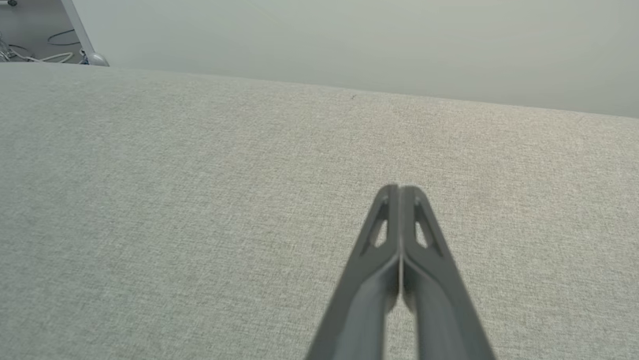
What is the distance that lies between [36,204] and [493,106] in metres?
0.445

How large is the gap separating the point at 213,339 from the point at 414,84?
21.41 inches

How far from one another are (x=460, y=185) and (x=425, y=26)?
0.375 meters

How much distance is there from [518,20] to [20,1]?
2611 mm

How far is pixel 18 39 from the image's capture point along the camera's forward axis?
1.784m

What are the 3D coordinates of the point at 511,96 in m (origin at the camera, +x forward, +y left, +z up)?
(0.604, -0.323, 0.140)

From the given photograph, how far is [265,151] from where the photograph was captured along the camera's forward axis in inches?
14.10

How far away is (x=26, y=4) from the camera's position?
2.173 m

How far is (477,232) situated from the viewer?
269 mm

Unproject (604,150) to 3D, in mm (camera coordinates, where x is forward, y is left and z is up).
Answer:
(337, -278, 28)

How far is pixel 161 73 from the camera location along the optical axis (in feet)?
1.743

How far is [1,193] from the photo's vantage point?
347mm

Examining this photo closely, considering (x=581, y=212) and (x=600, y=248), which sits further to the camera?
(x=581, y=212)

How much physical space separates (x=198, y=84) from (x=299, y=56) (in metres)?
0.264

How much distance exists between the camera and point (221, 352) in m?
0.229

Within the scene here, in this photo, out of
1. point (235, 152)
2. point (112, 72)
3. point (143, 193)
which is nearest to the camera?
point (143, 193)

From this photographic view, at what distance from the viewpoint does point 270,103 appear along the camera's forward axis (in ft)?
1.440

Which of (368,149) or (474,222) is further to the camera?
(368,149)

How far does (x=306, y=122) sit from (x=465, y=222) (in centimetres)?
19.2

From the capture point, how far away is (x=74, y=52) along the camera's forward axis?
161.5 cm

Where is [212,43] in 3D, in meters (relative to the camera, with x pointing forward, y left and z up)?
(0.762, 0.199, 0.258)

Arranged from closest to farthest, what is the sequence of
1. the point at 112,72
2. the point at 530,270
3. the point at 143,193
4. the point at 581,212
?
1. the point at 530,270
2. the point at 581,212
3. the point at 143,193
4. the point at 112,72

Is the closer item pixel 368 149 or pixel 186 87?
pixel 368 149
